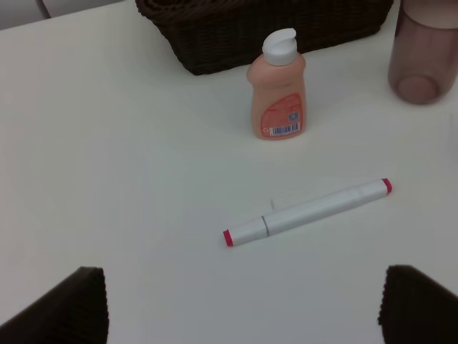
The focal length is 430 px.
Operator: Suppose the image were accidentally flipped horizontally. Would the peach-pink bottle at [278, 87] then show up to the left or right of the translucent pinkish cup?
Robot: right
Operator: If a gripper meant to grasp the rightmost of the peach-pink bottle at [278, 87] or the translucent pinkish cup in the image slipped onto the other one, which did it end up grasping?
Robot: the peach-pink bottle
